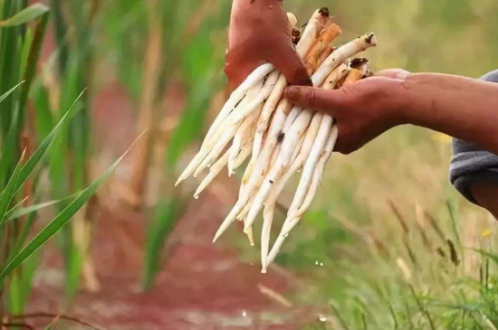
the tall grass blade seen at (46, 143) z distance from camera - 1.88 metres
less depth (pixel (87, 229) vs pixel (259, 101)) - Pixel (259, 101)
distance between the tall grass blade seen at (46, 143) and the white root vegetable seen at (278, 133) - 0.39 metres
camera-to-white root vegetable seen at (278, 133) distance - 1.71 metres
